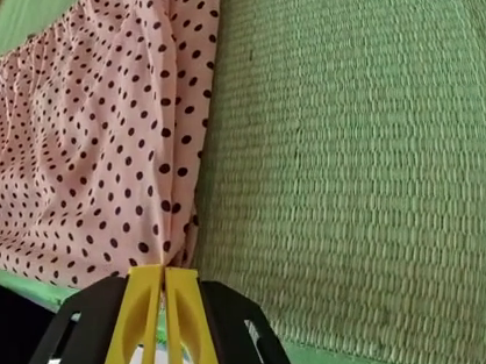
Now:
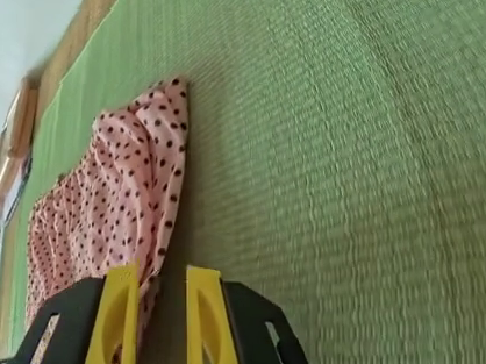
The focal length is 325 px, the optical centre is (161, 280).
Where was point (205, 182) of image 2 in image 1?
[235, 31]
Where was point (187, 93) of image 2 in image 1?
out of view
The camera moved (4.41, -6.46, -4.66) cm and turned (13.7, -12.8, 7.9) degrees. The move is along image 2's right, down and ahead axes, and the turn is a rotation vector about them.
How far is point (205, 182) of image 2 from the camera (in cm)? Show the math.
Same point in image 1: (235, 31)
Lens distortion: too large to triangulate
Estimated depth ≈ 27.8 cm
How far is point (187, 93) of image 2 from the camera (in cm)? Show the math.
Same point in image 1: out of view, so can't triangulate
Estimated depth ≈ 31.2 cm
